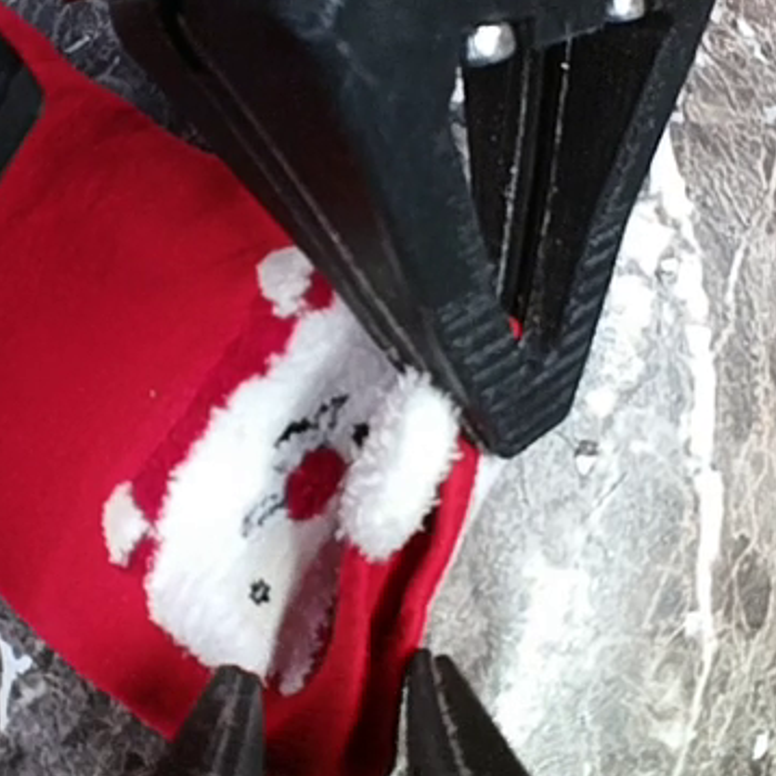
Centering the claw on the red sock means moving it 0.030 m to the left and 0.022 m up.
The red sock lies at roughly 0.111 m from the camera.
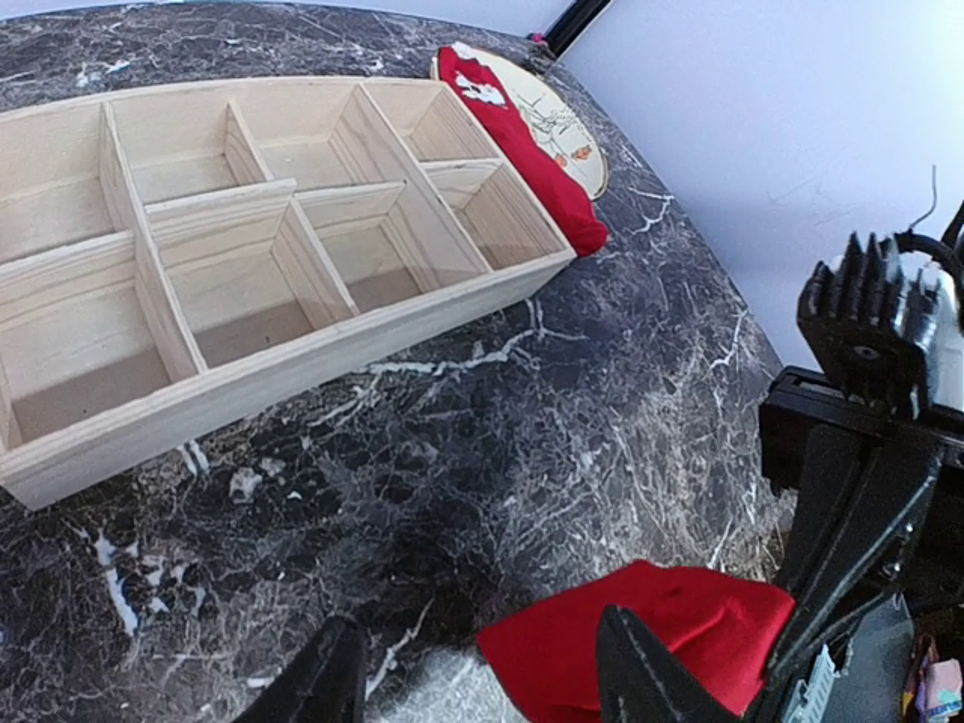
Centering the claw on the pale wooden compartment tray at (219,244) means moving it 0.120 m to the left and 0.046 m up.
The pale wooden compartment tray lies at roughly 0.220 m from the camera.
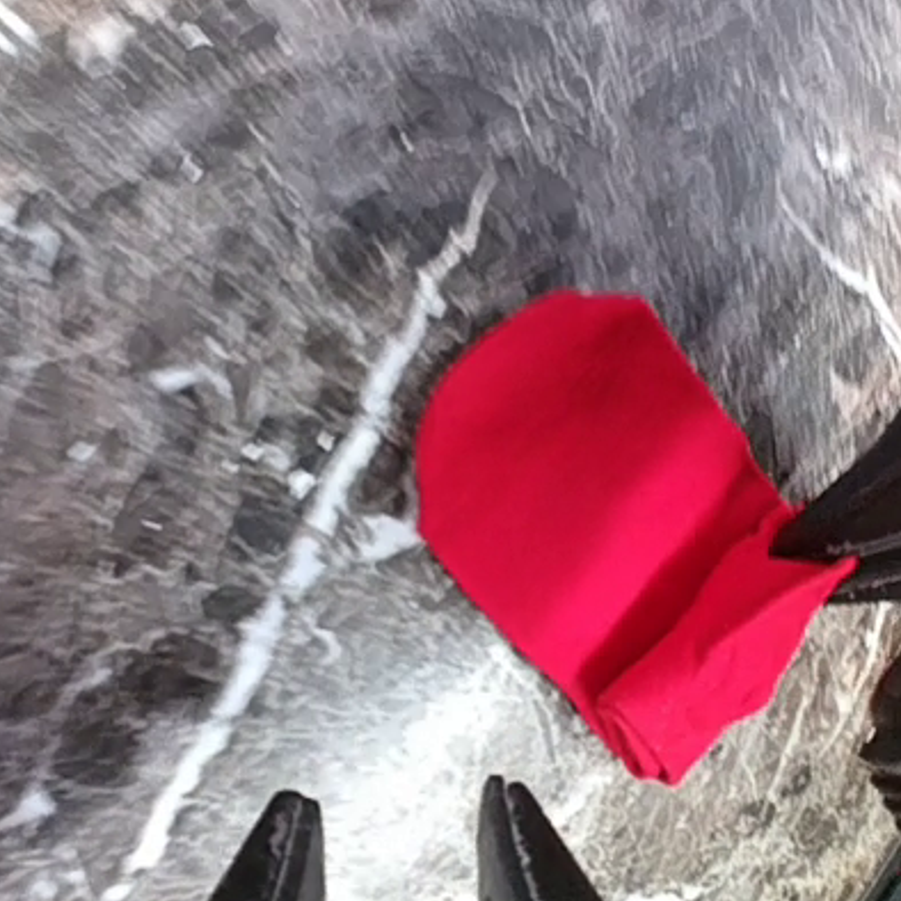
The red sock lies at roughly 0.172 m from the camera.
